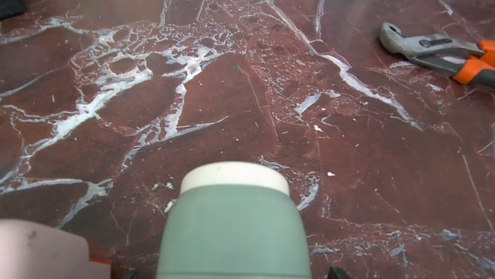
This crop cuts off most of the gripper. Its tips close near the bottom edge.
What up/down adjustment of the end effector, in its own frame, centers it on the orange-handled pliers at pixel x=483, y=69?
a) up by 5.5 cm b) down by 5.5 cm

a

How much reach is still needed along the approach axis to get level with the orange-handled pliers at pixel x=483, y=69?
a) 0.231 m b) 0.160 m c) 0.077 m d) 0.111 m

b

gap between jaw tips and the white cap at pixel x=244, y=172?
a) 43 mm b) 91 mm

a

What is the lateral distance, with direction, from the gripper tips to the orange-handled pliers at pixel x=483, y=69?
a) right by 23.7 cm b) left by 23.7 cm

a

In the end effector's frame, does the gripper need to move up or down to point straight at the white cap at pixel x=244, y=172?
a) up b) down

a

